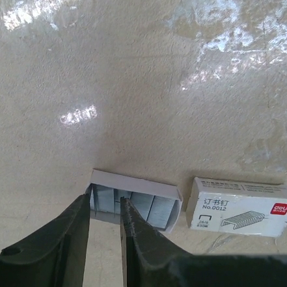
How far is the whitish box seen at (241, 206) from where the picture was taken, in inches? Use a full sentence.
The camera is separated from the whitish box seen at (241, 206) by 5.5 inches.
For the whitish box seen at (241, 206), what's the left/right correction for the gripper, in inches? Use a full sentence.
In the left-right direction, the whitish box seen at (241, 206) is displaced from the claw by 3.0 inches to the right.
